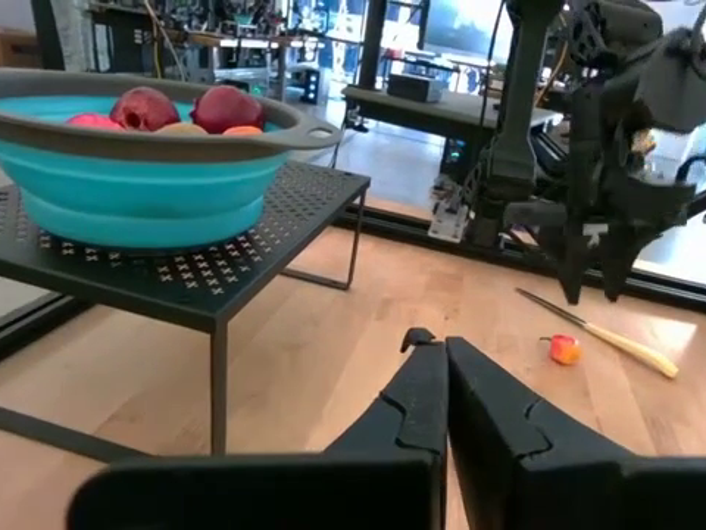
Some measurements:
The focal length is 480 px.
distance camera point (377,445)
Measure in metres. Digits only.

0.060

distance from camera to point (137,161)? Measure in metres. Digits only.

0.239

please estimate depth for point (128,86)
Measure in metres. Digits only.

0.382

